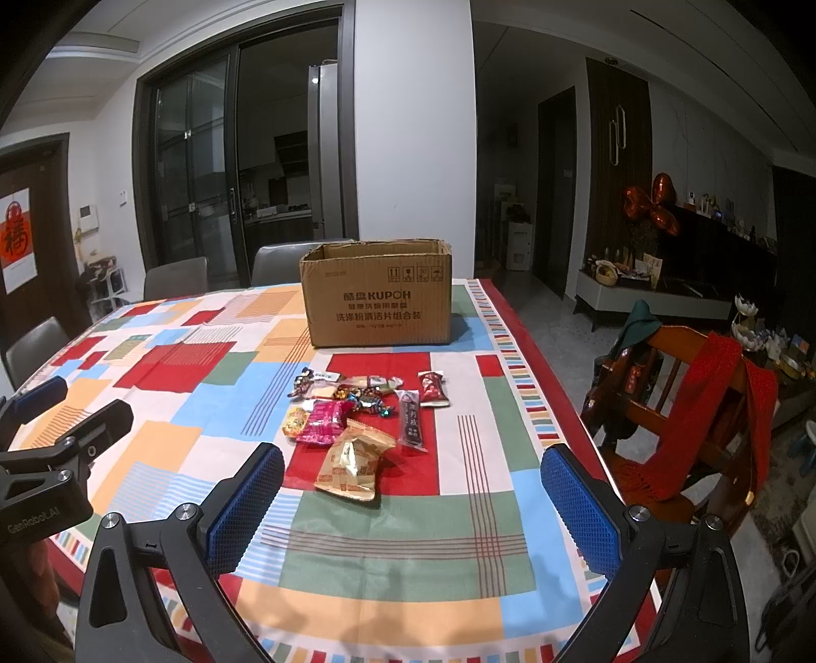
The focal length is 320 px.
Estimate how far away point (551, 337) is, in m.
2.07
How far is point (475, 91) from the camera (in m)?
1.11
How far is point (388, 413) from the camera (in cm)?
37.1
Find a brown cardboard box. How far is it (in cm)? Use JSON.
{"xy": [376, 295], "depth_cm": 46.9}
